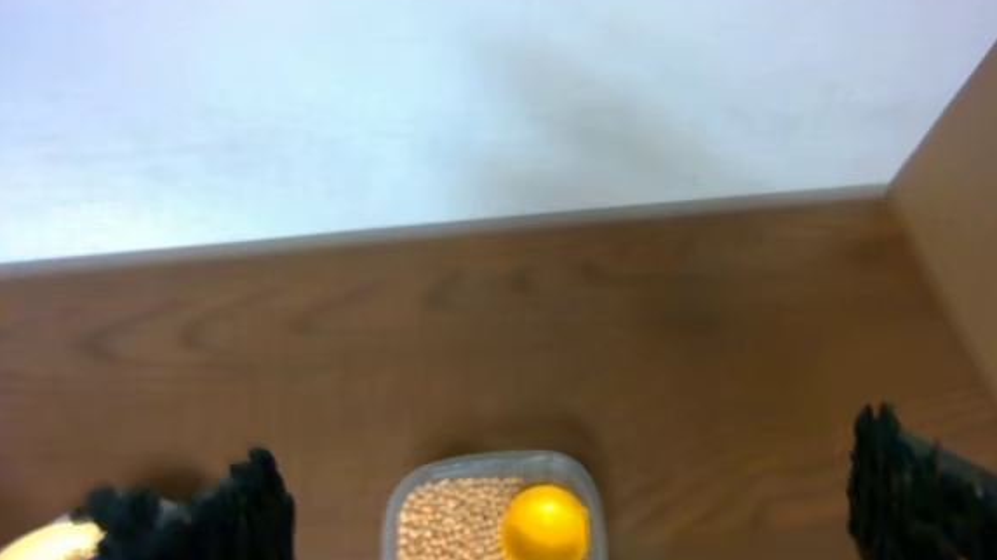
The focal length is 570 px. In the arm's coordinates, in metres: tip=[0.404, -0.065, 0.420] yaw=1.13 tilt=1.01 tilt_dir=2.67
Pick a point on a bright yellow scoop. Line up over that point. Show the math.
Bright yellow scoop: pixel (547, 515)
Where the gripper would land: below the image
Gap right in the image ≈ 0.018 m
Gap up in the image ≈ 0.069 m
Image right, in the arm's axes = (cos(yaw), sin(yaw)) = (cos(1.13), sin(1.13)) = (0.427, 0.904)
Image up, in the arm's axes = (-sin(yaw), cos(yaw)) = (-0.904, 0.427)
Move = gap right · image right + gap up · image up = 0.018 · (0.427, 0.904) + 0.069 · (-0.904, 0.427) = (-0.055, 0.046) m
New position = tip + move = (0.404, -0.065) + (-0.055, 0.046) = (0.349, -0.019) m
Distance to move = √((-0.055)² + 0.046²) = 0.072 m
Already lined up (within 0.02 m)? 0.072 ≥ 0.02, so no
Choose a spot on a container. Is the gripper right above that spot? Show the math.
Container: pixel (543, 466)
Where the gripper would land: below the image
Gap right in the image ≈ 0.015 m
Gap up in the image ≈ 0.106 m
Image right, in the arm's axes = (cos(yaw), sin(yaw)) = (cos(1.13), sin(1.13)) = (0.427, 0.904)
Image up, in the arm's axes = (-sin(yaw), cos(yaw)) = (-0.904, 0.427)
Move = gap right · image right + gap up · image up = 0.015 · (0.427, 0.904) + 0.106 · (-0.904, 0.427) = (-0.089, 0.059) m
New position = tip + move = (0.404, -0.065) + (-0.089, 0.059) = (0.315, -0.006) m
Distance to move = √((-0.089)² + 0.059²) = 0.107 m
Lined up (within 0.02 m)? 0.107 ≥ 0.02, so no
